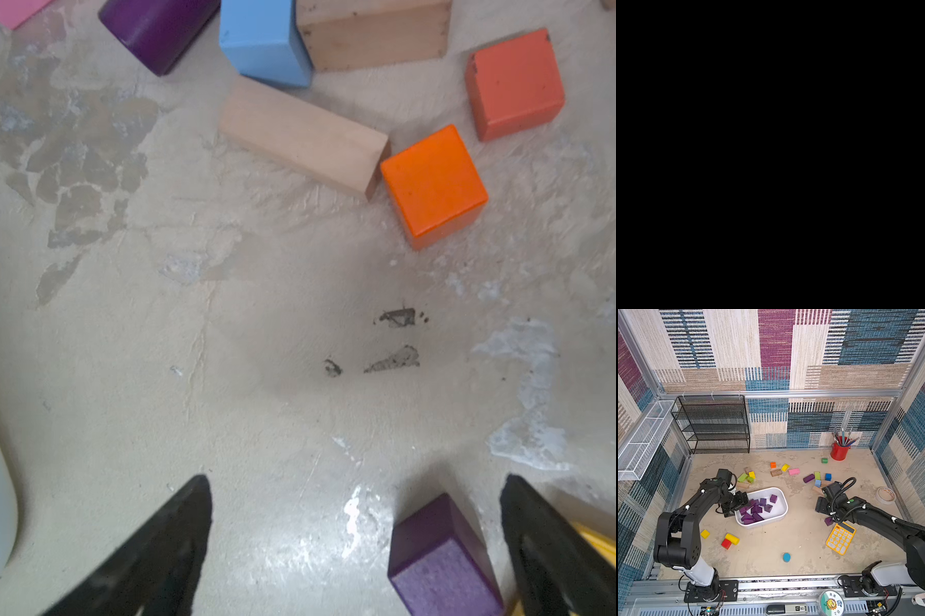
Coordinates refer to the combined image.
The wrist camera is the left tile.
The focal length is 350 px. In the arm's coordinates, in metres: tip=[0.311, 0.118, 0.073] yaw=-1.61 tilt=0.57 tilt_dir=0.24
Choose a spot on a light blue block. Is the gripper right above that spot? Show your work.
Light blue block: pixel (264, 42)
Spot straight below the gripper: (383, 438)
Offset right in the image ≈ -0.043 m
Offset up in the image ≈ 0.151 m
Image right, in the arm's axes = (cos(yaw), sin(yaw)) = (cos(-1.61), sin(-1.61)) = (-0.039, -0.999)
Image up, in the arm's axes = (-sin(yaw), cos(yaw)) = (0.999, -0.039)
Move = offset right × image right + offset up × image up = -0.043 × (-0.039, -0.999) + 0.151 × (0.999, -0.039) = (0.153, 0.037) m
Goal = tip + move = (0.311, 0.118) + (0.153, 0.037) = (0.464, 0.155) m
Length of the move = √(0.153² + 0.037²) = 0.157 m
Lined up (within 0.02 m)? 0.157 ≥ 0.02, so no
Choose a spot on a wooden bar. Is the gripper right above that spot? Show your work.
Wooden bar: pixel (302, 140)
Spot straight below the gripper: (383, 438)
Offset right in the image ≈ -0.033 m
Offset up in the image ≈ 0.122 m
Image right, in the arm's axes = (cos(yaw), sin(yaw)) = (cos(-1.61), sin(-1.61)) = (-0.039, -0.999)
Image up, in the arm's axes = (-sin(yaw), cos(yaw)) = (0.999, -0.039)
Move = offset right × image right + offset up × image up = -0.033 × (-0.039, -0.999) + 0.122 × (0.999, -0.039) = (0.123, 0.028) m
Goal = tip + move = (0.311, 0.118) + (0.123, 0.028) = (0.434, 0.146) m
Length of the move = √(0.123² + 0.028²) = 0.126 m
Lined up (within 0.02 m)? 0.126 ≥ 0.02, so no
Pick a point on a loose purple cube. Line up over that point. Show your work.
Loose purple cube: pixel (443, 560)
Spot straight below the gripper: (383, 438)
Offset right in the image ≈ 0.024 m
Offset up in the image ≈ -0.029 m
Image right, in the arm's axes = (cos(yaw), sin(yaw)) = (cos(-1.61), sin(-1.61)) = (-0.039, -0.999)
Image up, in the arm's axes = (-sin(yaw), cos(yaw)) = (0.999, -0.039)
Move = offset right × image right + offset up × image up = 0.024 × (-0.039, -0.999) + (-0.029) × (0.999, -0.039) = (-0.030, -0.023) m
Goal = tip + move = (0.311, 0.118) + (-0.030, -0.023) = (0.281, 0.095) m
Length of the move = √((-0.030)² + (-0.023)²) = 0.038 m
Lined up before moving (within 0.02 m)? 0.038 ≥ 0.02, so no
